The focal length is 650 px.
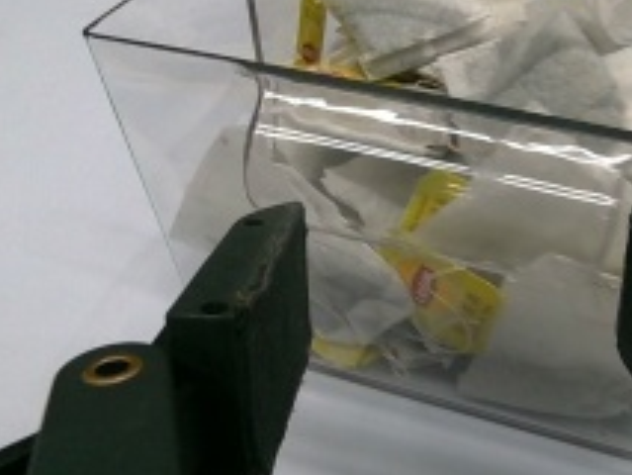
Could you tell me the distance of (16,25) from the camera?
1.149 ft

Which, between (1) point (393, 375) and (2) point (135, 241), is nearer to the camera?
(1) point (393, 375)

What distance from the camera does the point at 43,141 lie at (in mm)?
280

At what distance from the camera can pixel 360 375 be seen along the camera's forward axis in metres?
0.19

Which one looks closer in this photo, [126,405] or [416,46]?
[126,405]

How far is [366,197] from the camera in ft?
0.47

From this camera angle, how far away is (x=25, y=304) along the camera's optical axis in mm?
219

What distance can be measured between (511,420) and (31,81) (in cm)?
25.9

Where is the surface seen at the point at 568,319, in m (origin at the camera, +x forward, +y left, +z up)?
(0.138, -0.056, -0.018)

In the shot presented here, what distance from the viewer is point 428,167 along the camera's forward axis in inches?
5.20

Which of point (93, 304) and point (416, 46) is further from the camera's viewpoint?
point (93, 304)

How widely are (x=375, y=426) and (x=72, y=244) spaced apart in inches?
4.92

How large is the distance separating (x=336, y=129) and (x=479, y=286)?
48mm

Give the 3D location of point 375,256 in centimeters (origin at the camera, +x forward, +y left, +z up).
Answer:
(14.7, -1.4, -0.4)

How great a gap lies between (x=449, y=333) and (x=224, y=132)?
2.84 inches

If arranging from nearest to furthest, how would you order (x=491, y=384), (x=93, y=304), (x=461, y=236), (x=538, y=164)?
(x=538, y=164) < (x=461, y=236) < (x=491, y=384) < (x=93, y=304)

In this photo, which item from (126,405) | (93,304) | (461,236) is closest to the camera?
(126,405)

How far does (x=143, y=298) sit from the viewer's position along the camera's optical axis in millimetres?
217

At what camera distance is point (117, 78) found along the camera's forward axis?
14.8 cm

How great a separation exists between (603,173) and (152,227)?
0.17 metres

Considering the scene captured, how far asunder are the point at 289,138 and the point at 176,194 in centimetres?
4.0

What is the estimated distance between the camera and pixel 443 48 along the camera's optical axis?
0.586ft

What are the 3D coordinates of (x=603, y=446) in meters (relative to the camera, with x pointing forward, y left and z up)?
(0.164, -0.077, -0.056)
